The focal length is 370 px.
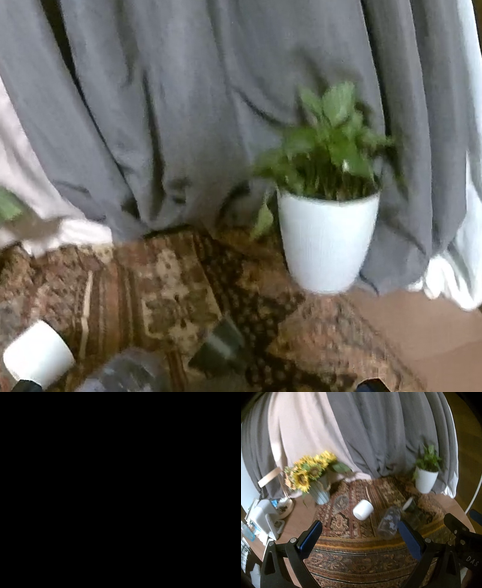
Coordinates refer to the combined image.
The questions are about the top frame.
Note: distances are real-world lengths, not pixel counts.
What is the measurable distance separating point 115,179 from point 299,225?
0.906 feet

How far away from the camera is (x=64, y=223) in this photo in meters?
0.598

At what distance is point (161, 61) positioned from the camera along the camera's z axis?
0.441 metres

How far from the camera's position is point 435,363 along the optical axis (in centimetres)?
36.9

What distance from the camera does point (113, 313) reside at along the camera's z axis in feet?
1.541

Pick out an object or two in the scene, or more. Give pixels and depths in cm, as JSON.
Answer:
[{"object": "round wooden table", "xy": [434, 337], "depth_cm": 41.4}, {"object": "potted plant", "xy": [327, 223], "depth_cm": 43.9}, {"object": "small dark cup", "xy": [221, 344], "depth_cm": 34.9}]

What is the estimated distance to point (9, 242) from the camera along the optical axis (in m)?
0.545

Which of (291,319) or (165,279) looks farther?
(165,279)

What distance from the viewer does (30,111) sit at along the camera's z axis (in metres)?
0.483

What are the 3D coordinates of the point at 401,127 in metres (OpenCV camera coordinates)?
(0.197, -0.092, 0.423)

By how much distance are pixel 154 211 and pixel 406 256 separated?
38.9 cm

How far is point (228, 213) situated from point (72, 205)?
277 mm

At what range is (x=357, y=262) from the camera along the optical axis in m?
0.493

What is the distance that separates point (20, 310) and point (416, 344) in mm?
568

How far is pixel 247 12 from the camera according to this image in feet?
1.605

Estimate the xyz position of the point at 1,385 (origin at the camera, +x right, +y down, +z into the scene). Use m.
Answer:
(-0.291, 0.217, 0.333)

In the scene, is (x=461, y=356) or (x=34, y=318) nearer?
(x=461, y=356)
